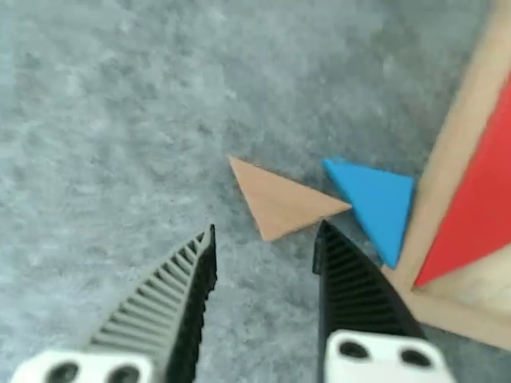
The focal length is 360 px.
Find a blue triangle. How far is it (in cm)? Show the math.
Pixel: (375, 199)
Endpoints: (355, 216), (413, 179)
Apparent size = √((413 − 355)² + (216 − 179)²) = 69 px
Real size ≈ 2.4 cm
Distance = focal length × real size ÷ apparent size = 360 × 2.4 ÷ 69 = 12.5 cm
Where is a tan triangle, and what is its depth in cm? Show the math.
Pixel: (280, 204)
Endpoints: (265, 240), (290, 180)
Apparent size = √((290 − 265)² + (240 − 180)²) = 65 px
Real size ≈ 2.4 cm
Distance = focal length × real size ÷ apparent size = 360 × 2.4 ÷ 65 = 13.3 cm
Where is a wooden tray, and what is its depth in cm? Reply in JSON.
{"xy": [452, 152], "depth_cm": 12.9}
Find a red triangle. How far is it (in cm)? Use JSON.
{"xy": [479, 212], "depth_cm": 13.3}
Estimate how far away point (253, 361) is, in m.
0.152
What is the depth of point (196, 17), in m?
0.126
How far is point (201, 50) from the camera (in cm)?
12.8
